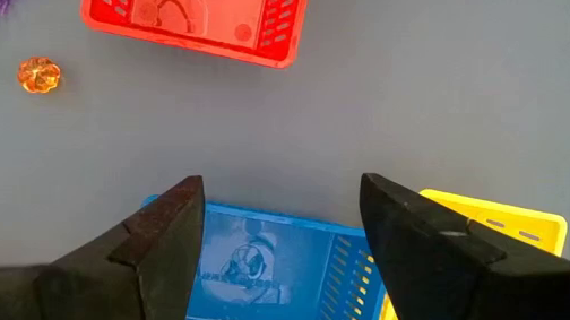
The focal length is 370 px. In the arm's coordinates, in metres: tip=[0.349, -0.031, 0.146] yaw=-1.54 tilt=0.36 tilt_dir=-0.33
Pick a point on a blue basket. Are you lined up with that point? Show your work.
Blue basket: pixel (288, 286)
Where the gripper would land: (232, 154)
Gap right in the image ≈ 0.043 m
Gap up in the image ≈ -0.098 m
Image right, in the arm's axes = (cos(yaw), sin(yaw)) = (cos(-1.54), sin(-1.54)) = (0.031, -1.000)
Image up, in the arm's axes = (-sin(yaw), cos(yaw)) = (1.000, 0.031)
Move = gap right · image right + gap up · image up = 0.043 · (0.031, -1.000) + (-0.098) · (1.000, 0.031) = (-0.097, -0.046) m
Target = tip + move = (0.349, -0.031) + (-0.097, -0.046) = (0.252, -0.077) m
Distance to move = √((-0.097)² + (-0.046)²) = 0.107 m
Lined up (within 0.02 m)? 0.107 ≥ 0.02, so no
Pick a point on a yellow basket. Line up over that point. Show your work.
Yellow basket: pixel (537, 227)
Where the gripper would land: (232, 154)
Gap right in the image ≈ 0.208 m
Gap up in the image ≈ -0.048 m
Image right, in the arm's axes = (cos(yaw), sin(yaw)) = (cos(-1.54), sin(-1.54)) = (0.031, -1.000)
Image up, in the arm's axes = (-sin(yaw), cos(yaw)) = (1.000, 0.031)
Move = gap right · image right + gap up · image up = 0.208 · (0.031, -1.000) + (-0.048) · (1.000, 0.031) = (-0.042, -0.209) m
Target = tip + move = (0.349, -0.031) + (-0.042, -0.209) = (0.307, -0.240) m
Distance to move = √((-0.042)² + (-0.209)²) = 0.213 m
Lined up before the move (within 0.02 m)? 0.213 ≥ 0.02, so no
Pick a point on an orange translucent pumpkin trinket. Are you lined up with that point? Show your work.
Orange translucent pumpkin trinket: pixel (37, 77)
Where the gripper would land: (232, 154)
Gap right in the image ≈ -0.122 m
Gap up in the image ≈ 0.050 m
Image right, in the arm's axes = (cos(yaw), sin(yaw)) = (cos(-1.54), sin(-1.54)) = (0.031, -1.000)
Image up, in the arm's axes = (-sin(yaw), cos(yaw)) = (1.000, 0.031)
Move = gap right · image right + gap up · image up = -0.122 · (0.031, -1.000) + 0.050 · (1.000, 0.031) = (0.046, 0.124) m
Target = tip + move = (0.349, -0.031) + (0.046, 0.124) = (0.395, 0.093) m
Distance to move = √(0.046² + 0.124²) = 0.132 m
Lined up (within 0.02 m)? 0.132 ≥ 0.02, so no
